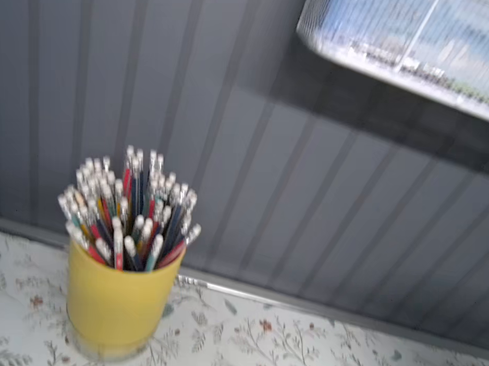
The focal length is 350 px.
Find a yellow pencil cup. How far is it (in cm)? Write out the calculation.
Pixel: (117, 301)
Endpoints: (67, 298), (163, 307)
Size in pixels = √((163 − 67)² + (307 − 298)²) = 96 px
Actual size ≈ 9.6 cm
Distance = focal length × actual size / size in pixels = 350 × 9.6 / 96 = 35.0 cm
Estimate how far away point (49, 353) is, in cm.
39.2
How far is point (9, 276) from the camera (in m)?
0.449
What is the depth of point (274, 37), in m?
0.366
